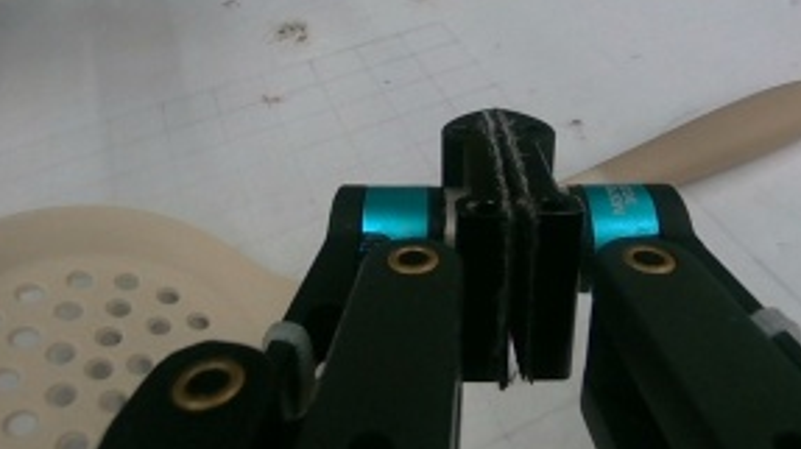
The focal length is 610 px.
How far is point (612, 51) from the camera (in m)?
0.293
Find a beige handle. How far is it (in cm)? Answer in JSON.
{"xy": [735, 135], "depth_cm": 22.5}
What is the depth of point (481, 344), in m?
0.075
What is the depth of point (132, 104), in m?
0.284
